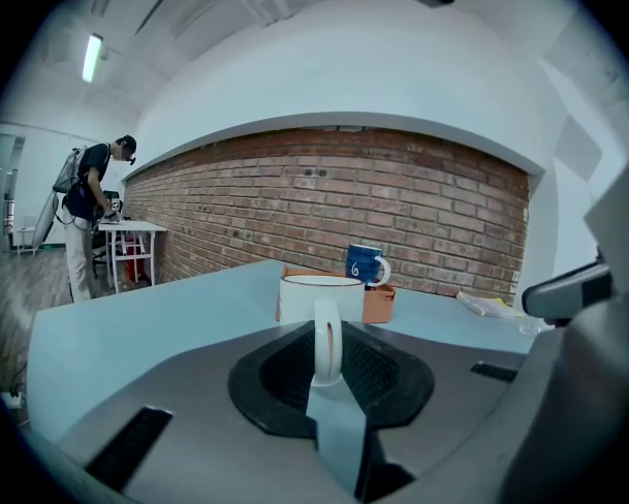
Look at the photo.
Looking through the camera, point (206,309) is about 26.0cm away.
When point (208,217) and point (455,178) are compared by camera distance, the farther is point (208,217).
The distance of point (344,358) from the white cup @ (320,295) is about 4.7cm.
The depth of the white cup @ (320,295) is 11.2cm.
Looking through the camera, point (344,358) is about 9.3cm away.
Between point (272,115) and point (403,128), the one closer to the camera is point (403,128).
